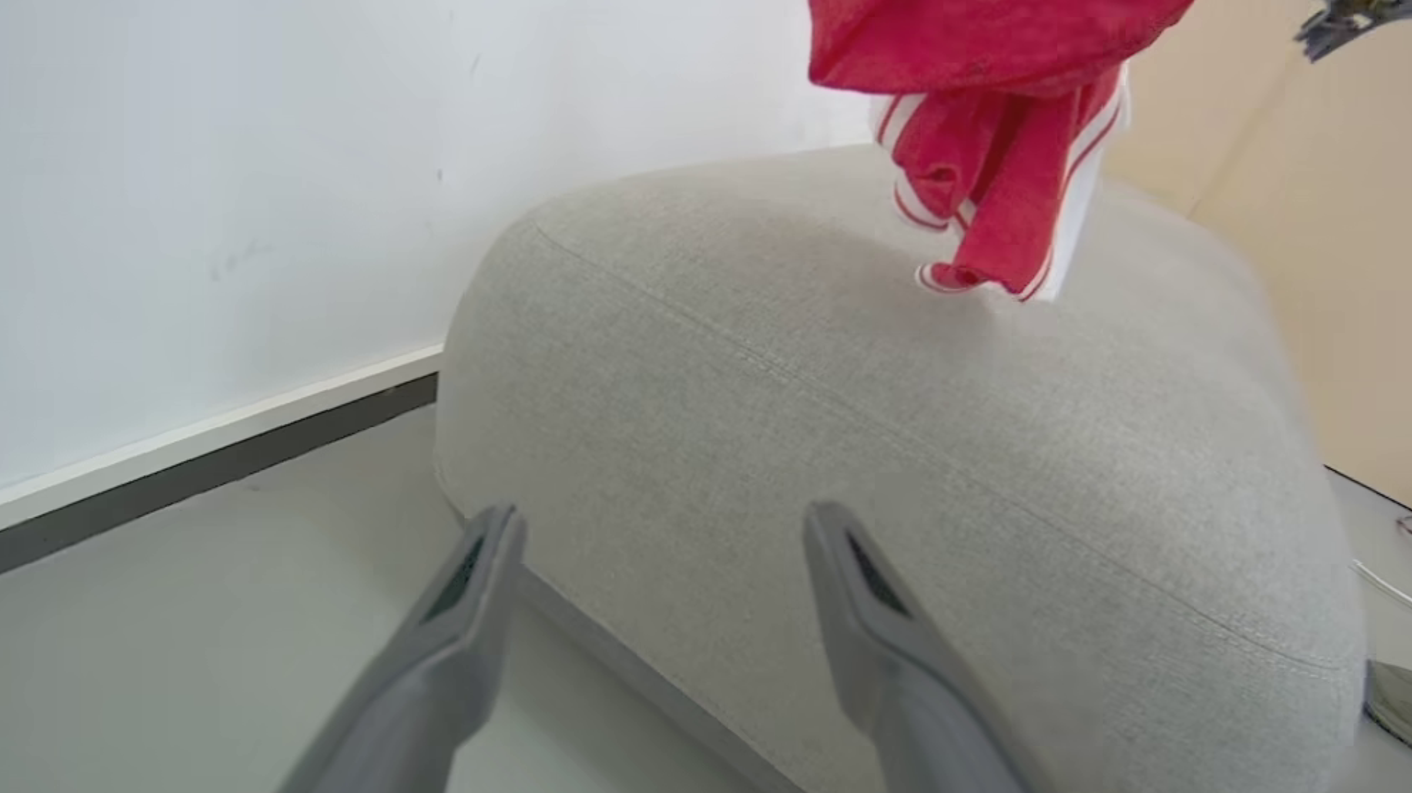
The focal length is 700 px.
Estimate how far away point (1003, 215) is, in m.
0.31
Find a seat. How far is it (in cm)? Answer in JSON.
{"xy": [874, 494], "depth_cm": 33.8}
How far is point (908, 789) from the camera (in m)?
0.07
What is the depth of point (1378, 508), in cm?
124.4
